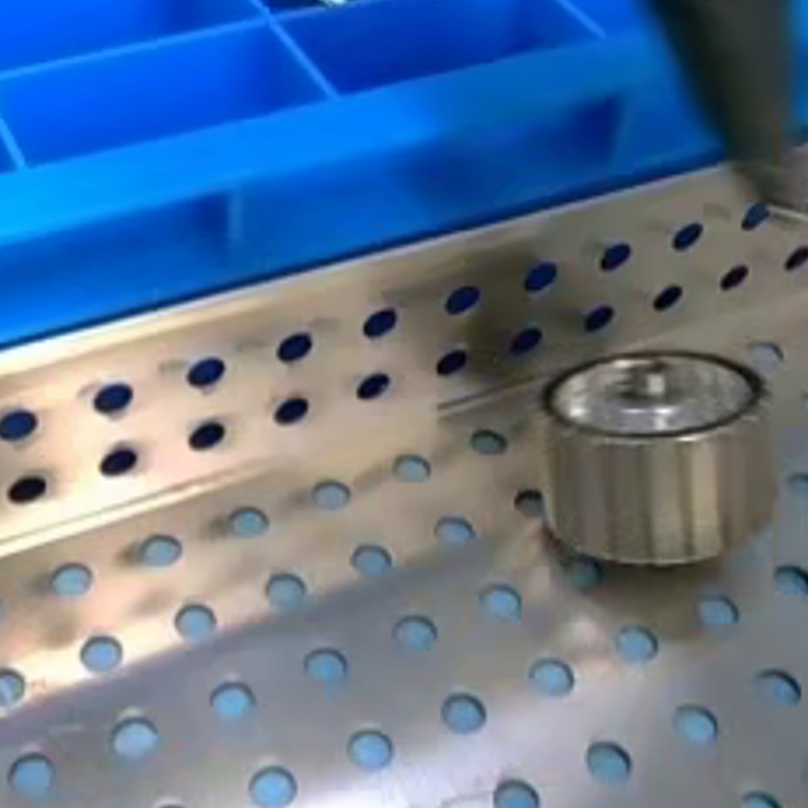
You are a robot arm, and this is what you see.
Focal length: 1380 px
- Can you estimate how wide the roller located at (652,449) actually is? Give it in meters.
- approx. 0.033 m
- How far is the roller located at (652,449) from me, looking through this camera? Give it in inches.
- approx. 7.8 in
